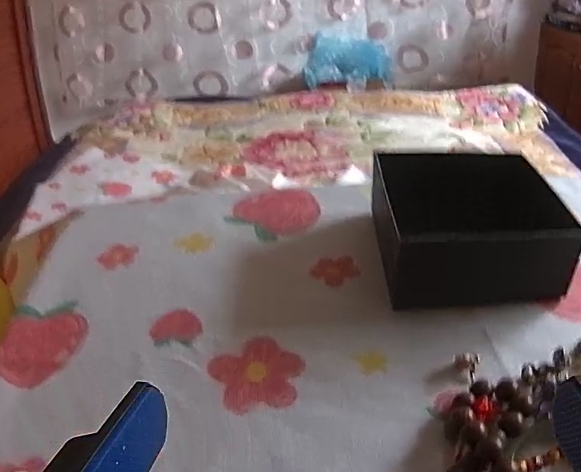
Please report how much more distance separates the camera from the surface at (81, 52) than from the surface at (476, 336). About 67.2in.
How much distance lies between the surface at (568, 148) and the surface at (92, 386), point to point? About 51.2in.
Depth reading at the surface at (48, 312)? About 12.6in.
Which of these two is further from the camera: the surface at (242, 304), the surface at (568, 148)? The surface at (568, 148).
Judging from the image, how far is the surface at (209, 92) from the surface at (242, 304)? About 78.4in.
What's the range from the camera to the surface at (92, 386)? About 10.3in.
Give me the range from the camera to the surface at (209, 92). About 84.5in.
